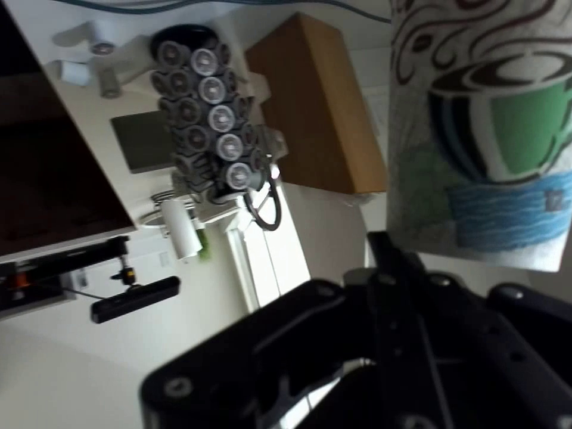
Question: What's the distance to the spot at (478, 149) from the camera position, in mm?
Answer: Maybe 114 millimeters.

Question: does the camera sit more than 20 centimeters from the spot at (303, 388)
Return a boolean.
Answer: False

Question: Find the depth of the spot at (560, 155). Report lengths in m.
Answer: Roughly 0.11 meters.

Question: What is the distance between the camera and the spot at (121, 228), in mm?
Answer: 2854 millimeters or so.

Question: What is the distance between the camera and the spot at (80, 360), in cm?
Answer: About 329 centimeters.

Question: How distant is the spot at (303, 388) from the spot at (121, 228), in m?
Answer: roughly 2.93 meters

